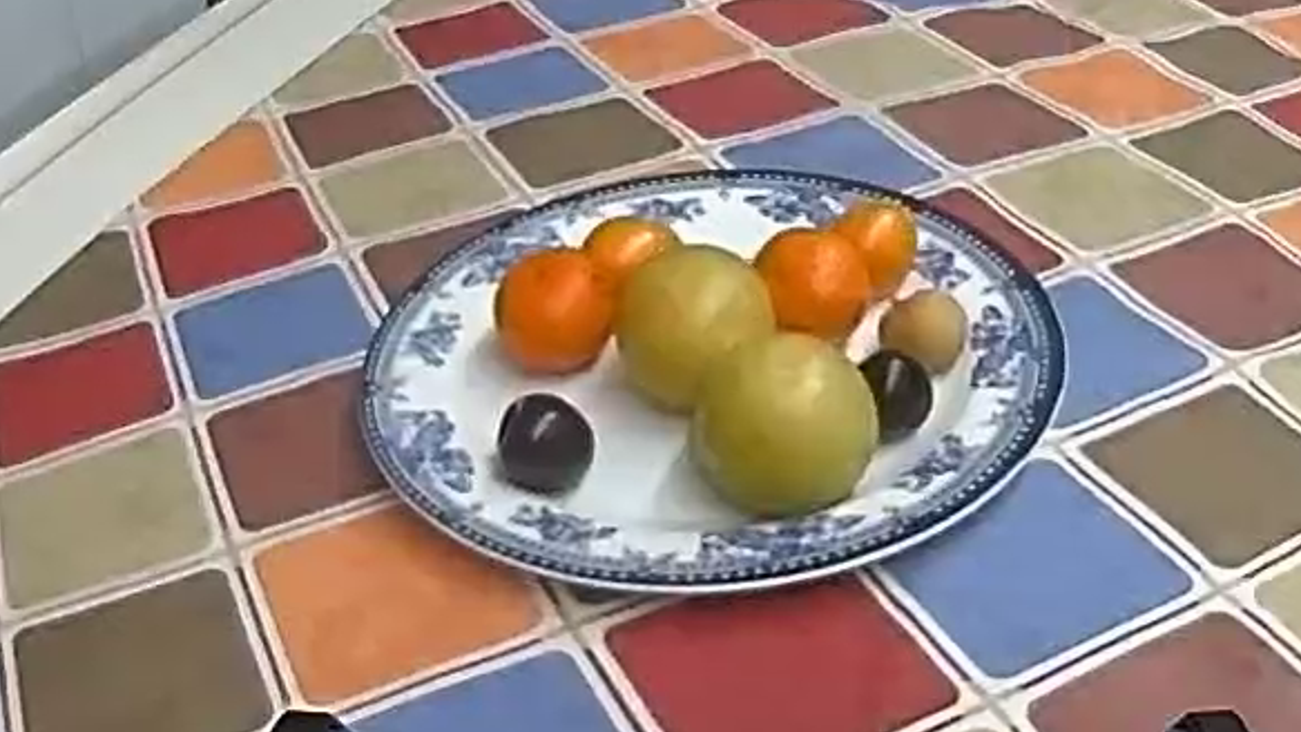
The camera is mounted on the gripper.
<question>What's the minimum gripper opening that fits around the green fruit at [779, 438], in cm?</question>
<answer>About 4.9 cm across.</answer>
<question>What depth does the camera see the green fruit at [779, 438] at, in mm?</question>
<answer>359 mm.</answer>
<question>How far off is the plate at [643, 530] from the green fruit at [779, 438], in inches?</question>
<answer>Best guess: 1.8 in.</answer>
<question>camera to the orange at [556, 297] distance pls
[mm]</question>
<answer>I'd estimate 417 mm.</answer>
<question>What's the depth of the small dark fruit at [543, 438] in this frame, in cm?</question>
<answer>It's roughly 37.8 cm from the lens.</answer>
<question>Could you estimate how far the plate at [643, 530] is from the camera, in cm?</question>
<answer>Close to 36.7 cm.</answer>
